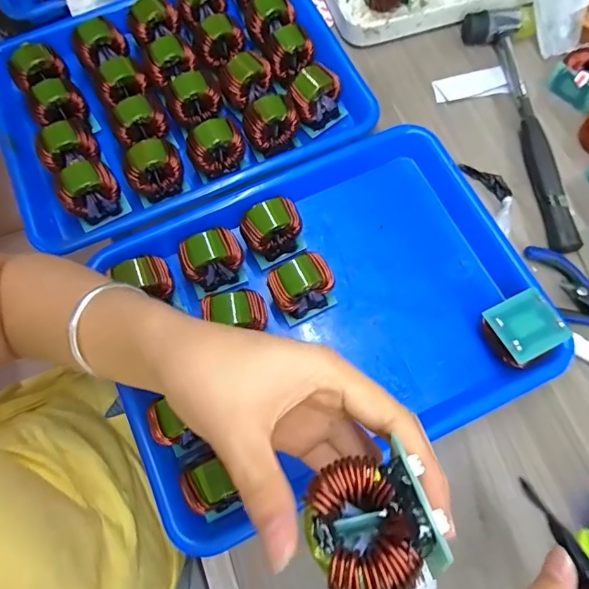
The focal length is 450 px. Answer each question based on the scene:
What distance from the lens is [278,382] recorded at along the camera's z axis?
184mm

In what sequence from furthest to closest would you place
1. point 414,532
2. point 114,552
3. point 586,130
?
point 586,130, point 114,552, point 414,532

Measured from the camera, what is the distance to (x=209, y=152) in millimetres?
388

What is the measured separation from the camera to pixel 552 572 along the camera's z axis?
0.691 feet

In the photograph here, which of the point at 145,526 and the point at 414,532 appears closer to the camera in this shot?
the point at 414,532

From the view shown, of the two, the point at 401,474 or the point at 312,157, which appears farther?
the point at 312,157

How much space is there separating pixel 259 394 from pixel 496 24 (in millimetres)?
468

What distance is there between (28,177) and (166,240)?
157mm

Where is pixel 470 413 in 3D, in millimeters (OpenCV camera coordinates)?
(128, 86, 327)

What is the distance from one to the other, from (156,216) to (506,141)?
34.1 cm

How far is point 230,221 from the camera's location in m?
0.396

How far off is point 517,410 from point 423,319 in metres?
0.113

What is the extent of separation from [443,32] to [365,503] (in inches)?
19.58

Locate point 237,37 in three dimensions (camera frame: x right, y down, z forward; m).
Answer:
(-0.055, -0.246, 0.429)

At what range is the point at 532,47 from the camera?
0.473 metres

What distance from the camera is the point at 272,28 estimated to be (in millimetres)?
433

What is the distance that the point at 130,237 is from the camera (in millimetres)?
377

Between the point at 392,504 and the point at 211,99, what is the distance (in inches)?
14.68

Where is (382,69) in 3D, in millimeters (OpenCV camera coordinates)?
(92, -237, 473)

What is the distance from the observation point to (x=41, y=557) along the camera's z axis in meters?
0.241

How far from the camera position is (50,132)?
387 mm

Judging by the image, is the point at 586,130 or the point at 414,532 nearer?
the point at 414,532

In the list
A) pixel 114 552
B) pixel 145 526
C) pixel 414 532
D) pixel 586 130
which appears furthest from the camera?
pixel 586 130
